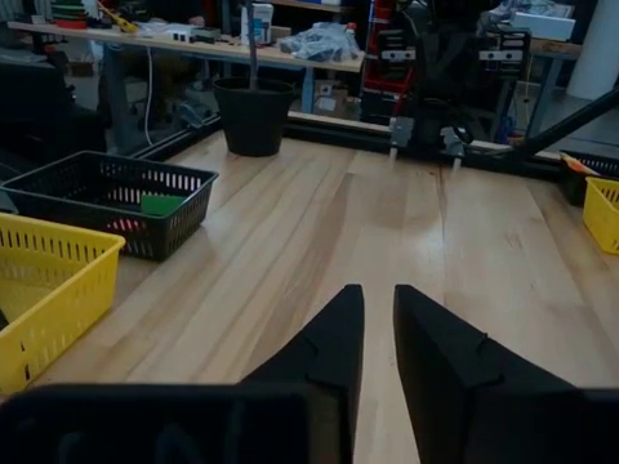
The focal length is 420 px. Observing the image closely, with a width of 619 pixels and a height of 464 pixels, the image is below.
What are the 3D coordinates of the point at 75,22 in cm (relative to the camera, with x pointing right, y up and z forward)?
(-125.3, 112.8, 235.9)

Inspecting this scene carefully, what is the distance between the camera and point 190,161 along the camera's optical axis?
23.73 inches

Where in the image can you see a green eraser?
(163,204)

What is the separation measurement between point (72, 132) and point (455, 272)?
7.522ft

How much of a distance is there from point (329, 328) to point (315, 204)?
43.7 cm

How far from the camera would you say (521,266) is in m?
0.42

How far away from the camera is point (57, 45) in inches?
99.05

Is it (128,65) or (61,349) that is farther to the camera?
(128,65)

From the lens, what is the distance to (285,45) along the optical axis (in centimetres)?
216.7

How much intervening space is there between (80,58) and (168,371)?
2858 millimetres

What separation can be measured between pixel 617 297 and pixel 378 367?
0.895 ft

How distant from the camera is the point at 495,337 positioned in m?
0.32

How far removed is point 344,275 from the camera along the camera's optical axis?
0.39m

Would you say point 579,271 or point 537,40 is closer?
point 579,271

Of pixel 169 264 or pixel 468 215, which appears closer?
pixel 169 264

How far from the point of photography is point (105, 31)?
7.450 feet

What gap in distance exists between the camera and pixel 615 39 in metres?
4.43

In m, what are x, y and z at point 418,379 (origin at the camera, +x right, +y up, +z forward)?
(0.022, -0.030, 0.082)
